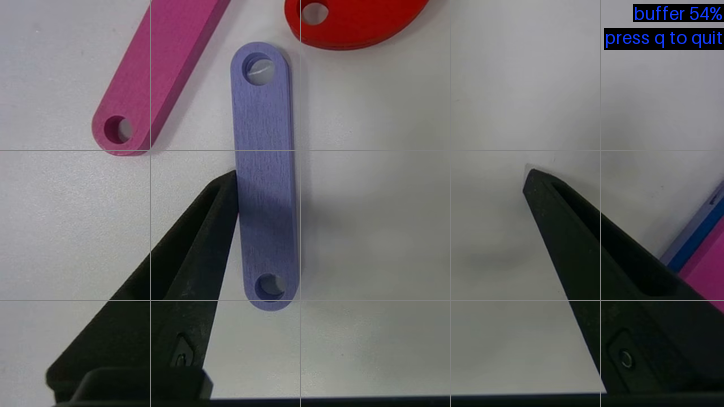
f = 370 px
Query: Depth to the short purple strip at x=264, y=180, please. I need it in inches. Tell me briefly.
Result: 4.7 in.
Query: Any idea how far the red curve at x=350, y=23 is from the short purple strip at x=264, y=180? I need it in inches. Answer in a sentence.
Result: They're about 2.3 in apart.
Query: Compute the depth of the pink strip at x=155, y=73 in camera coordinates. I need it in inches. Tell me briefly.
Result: 4.5 in from the camera.
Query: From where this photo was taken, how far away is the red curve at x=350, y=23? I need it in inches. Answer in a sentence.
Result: The depth is 4.5 in.
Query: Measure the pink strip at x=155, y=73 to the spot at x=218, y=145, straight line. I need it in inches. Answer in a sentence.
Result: They're about 1.1 in apart.
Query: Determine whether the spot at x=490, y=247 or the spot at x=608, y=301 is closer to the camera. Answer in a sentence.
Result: The spot at x=608, y=301 is closer.
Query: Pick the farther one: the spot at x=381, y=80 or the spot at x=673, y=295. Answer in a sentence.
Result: It's the spot at x=381, y=80.
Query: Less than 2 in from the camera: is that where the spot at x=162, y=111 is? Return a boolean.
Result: False
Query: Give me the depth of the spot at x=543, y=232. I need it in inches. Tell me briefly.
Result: Roughly 4.2 in from the viewpoint.
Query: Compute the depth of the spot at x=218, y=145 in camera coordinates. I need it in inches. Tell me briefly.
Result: About 4.9 in from the camera.
